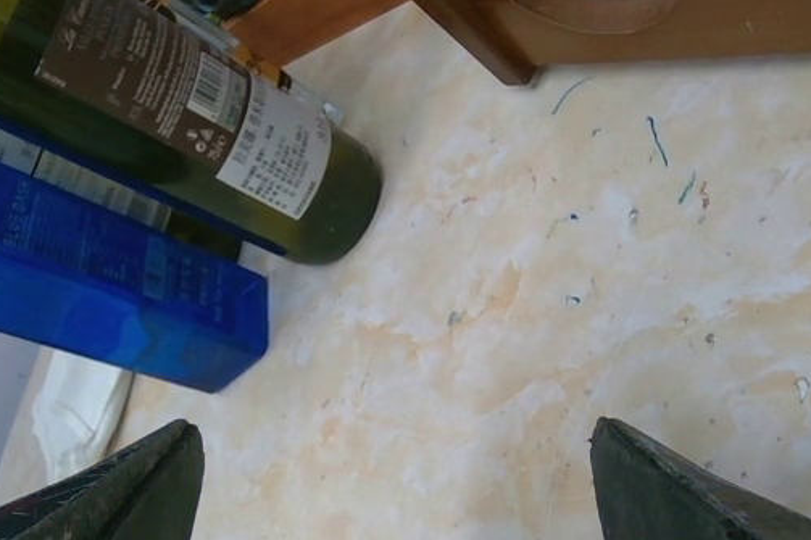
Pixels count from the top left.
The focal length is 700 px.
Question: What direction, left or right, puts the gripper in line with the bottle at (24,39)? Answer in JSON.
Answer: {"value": "left"}

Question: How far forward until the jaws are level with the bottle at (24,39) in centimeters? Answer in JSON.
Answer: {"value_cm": 16.8}

